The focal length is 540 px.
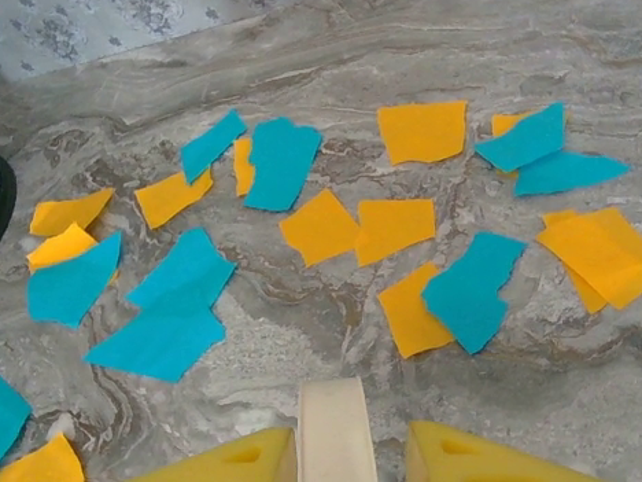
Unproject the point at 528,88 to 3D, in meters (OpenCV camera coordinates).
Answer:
(0.150, -0.110, 0.380)

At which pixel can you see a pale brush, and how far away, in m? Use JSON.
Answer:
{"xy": [336, 445], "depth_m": 0.093}

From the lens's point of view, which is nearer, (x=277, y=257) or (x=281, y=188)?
(x=277, y=257)

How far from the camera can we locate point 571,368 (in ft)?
0.869

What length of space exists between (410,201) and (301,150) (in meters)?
0.105

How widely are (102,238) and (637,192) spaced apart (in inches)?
15.13

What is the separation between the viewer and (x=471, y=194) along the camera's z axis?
344mm

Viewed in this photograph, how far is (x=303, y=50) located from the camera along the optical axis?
49.2 cm

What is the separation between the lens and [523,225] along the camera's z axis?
31.9 cm

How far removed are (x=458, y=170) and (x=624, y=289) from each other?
12.9 cm

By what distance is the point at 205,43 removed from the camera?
0.554 metres

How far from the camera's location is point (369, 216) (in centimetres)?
36.1

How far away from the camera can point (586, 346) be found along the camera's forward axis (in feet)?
0.881

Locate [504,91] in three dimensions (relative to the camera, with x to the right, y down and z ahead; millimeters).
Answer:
(134, -109, 386)

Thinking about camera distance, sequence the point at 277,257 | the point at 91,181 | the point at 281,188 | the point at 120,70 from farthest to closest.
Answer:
the point at 120,70 > the point at 91,181 > the point at 281,188 > the point at 277,257

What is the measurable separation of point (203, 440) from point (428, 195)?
0.675ft

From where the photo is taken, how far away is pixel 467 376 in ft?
0.918

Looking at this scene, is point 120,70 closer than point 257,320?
No
